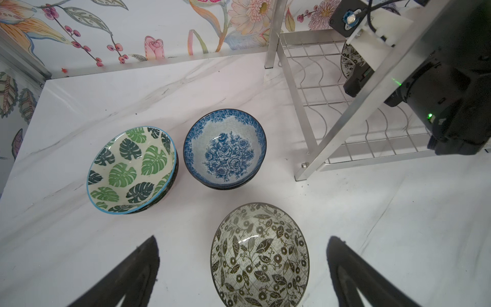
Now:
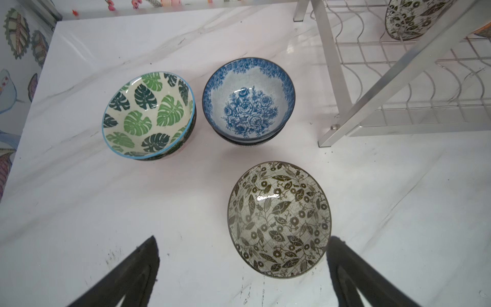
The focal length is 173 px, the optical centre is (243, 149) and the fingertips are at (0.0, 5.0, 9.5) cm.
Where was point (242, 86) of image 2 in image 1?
[220, 132]
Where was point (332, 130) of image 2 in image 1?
[303, 168]
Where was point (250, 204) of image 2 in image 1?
[234, 246]
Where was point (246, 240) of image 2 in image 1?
[230, 286]
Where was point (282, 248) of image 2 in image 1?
[267, 289]
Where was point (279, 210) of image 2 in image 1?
[263, 248]
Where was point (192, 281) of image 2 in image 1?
out of view
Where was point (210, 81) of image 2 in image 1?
[190, 132]
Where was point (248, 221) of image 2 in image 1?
[233, 263]
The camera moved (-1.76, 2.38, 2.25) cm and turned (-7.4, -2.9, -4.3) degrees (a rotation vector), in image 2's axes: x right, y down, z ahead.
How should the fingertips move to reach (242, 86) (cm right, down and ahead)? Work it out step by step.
In image 1: (220, 132)
Lens distortion: small, but non-square pixels can throw off triangulation
Estimated depth ≈ 26.1 cm
Right of the camera ≈ -0.2 cm
Down from the camera ≈ -8.9 cm
From the fingertips = (right, down, depth) − fingertips = (-0.2, -8.9, 26.1) − (0.0, 5.0, 9.5) = (-0.2, -13.9, 16.6) cm
Between the fingers? no
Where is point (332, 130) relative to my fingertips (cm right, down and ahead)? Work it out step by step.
In image 1: (303, 168)
Lens distortion: small, but non-square pixels can throw off triangulation
Estimated depth ≈ 23.5 cm
Right of the camera ≈ 12.2 cm
Down from the camera ≈ -2.4 cm
From the fingertips = (right, down, depth) − fingertips = (12.2, -2.4, 23.5) − (0.0, 5.0, 9.5) = (12.2, -7.4, 14.0) cm
Between the fingers? no
